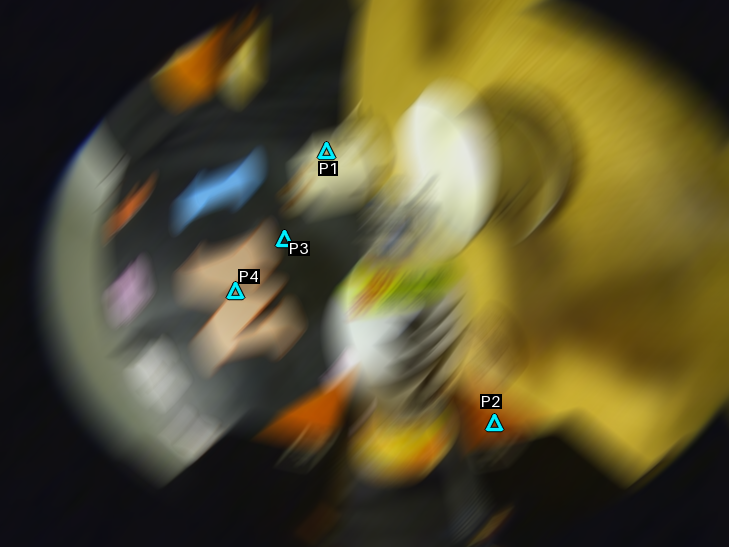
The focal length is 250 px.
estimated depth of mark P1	40.6 cm
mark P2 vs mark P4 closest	Mark P2
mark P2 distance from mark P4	69.9 cm
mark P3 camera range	65.4 cm
